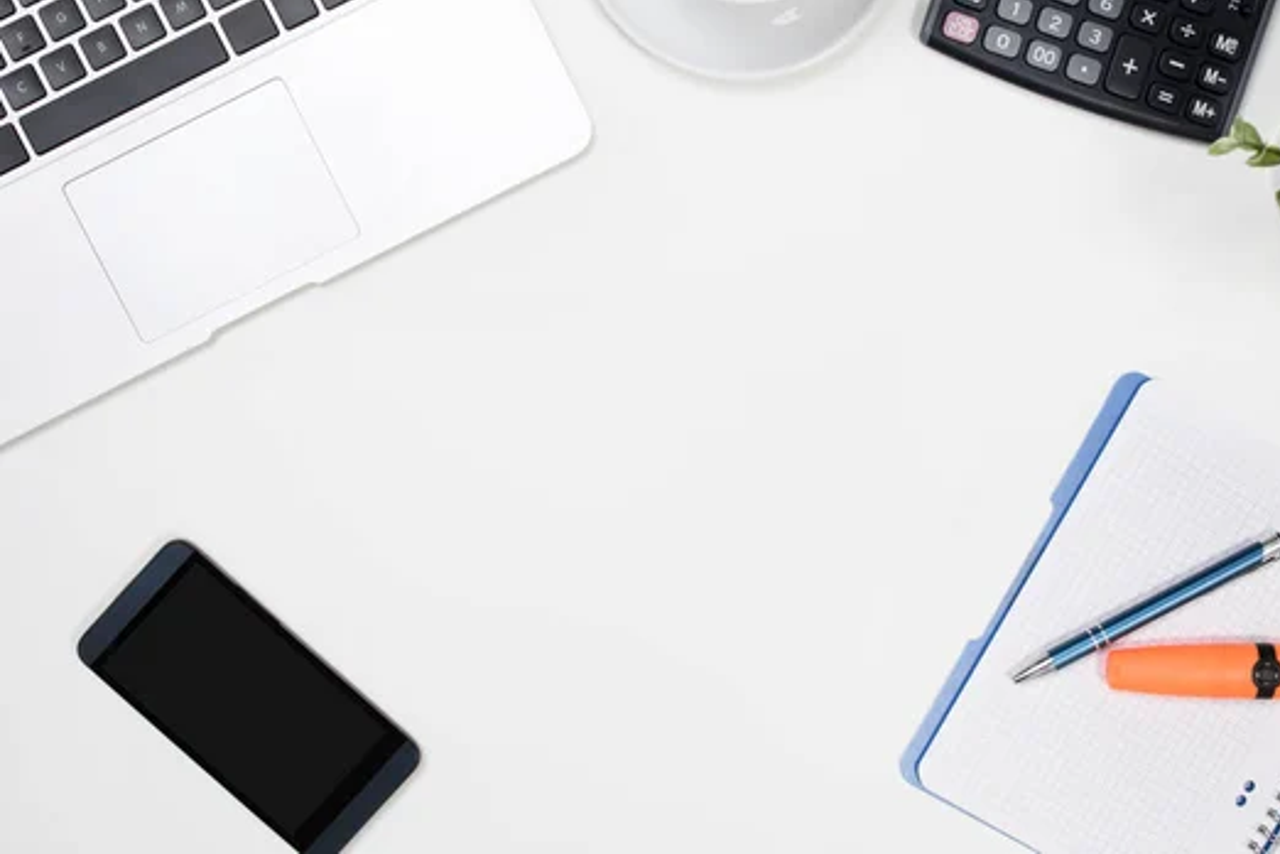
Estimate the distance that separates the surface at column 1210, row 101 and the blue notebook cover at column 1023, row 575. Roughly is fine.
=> That's roughly 23 cm.
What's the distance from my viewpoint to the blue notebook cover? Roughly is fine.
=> I'd estimate 105 cm.
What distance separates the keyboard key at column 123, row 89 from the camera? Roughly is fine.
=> 99 cm or so.
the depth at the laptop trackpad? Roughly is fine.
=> Depth: 101 cm.
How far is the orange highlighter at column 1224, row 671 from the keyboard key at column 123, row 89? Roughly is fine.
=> Straight line: 55 cm.
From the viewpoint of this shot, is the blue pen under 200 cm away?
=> Yes
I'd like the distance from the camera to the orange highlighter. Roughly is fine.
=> 104 cm.
